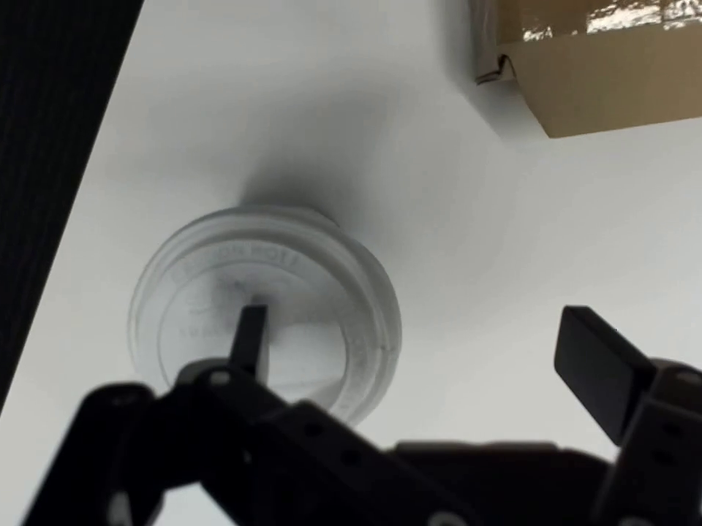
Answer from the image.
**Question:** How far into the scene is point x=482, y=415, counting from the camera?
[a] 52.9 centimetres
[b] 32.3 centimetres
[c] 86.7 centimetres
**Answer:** b

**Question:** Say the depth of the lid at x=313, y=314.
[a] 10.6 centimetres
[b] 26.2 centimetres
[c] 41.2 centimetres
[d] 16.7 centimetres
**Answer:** d

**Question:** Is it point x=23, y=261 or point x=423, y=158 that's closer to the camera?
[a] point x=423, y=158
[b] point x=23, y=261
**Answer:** a

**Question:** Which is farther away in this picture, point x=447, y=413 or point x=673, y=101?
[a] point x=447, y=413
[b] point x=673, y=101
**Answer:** a

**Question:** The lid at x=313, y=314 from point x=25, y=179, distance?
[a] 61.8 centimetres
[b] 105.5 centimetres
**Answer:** b

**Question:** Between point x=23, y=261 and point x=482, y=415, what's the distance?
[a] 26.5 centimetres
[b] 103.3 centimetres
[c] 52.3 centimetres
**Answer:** b

